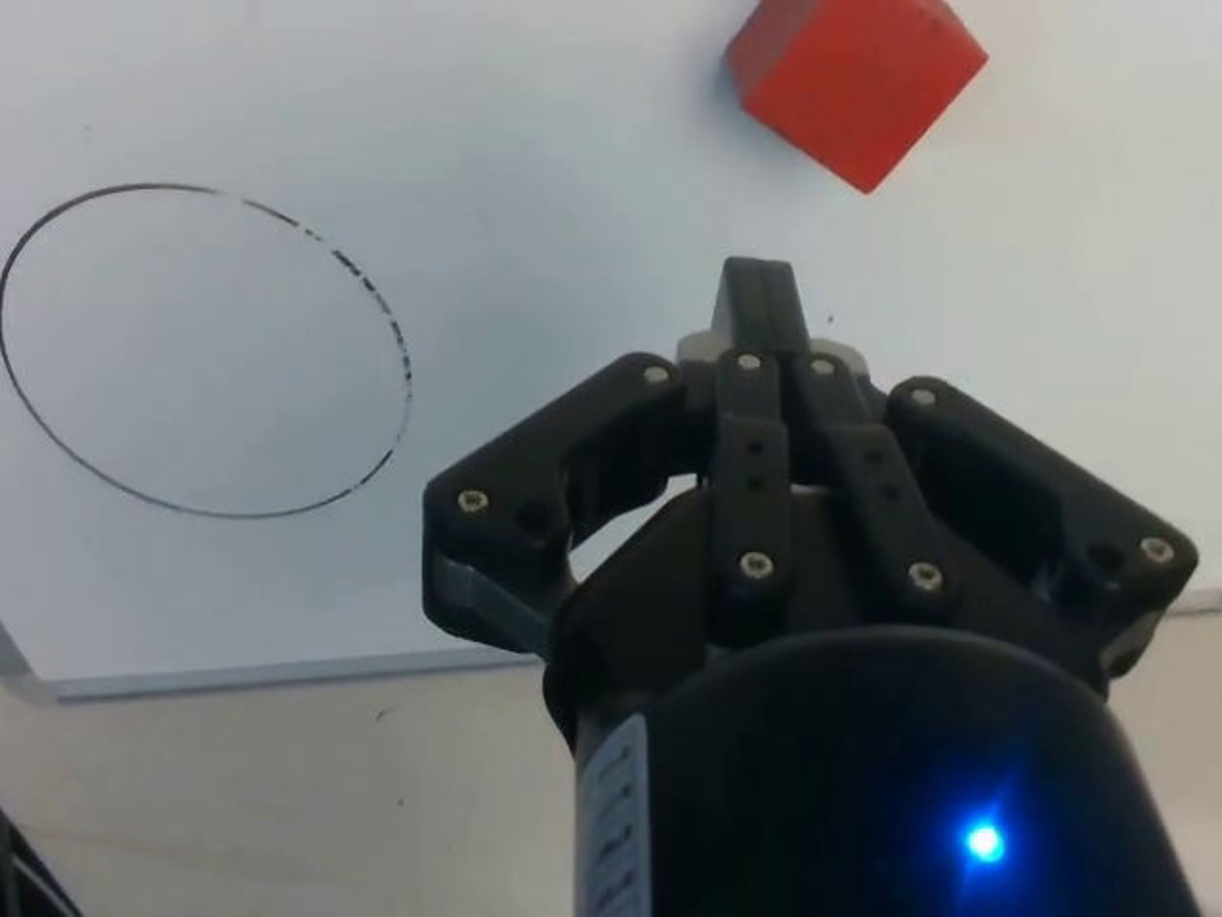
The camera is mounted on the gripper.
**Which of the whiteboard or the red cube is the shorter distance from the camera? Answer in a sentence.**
Between the whiteboard and the red cube, the lens is nearest to the red cube.

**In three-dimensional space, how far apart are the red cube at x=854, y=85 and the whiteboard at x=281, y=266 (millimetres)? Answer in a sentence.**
The estimated distance from the whiteboard at x=281, y=266 to the red cube at x=854, y=85 is 210 mm.

